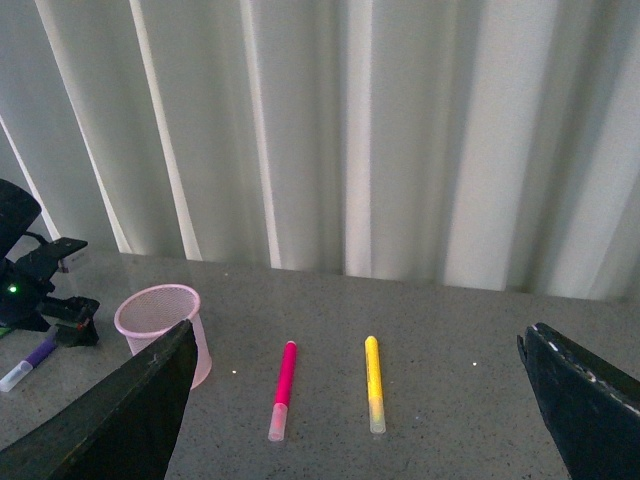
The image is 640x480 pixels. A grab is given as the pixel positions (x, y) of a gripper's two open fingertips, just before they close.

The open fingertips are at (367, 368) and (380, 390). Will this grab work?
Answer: No

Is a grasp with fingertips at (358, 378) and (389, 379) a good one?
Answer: Yes

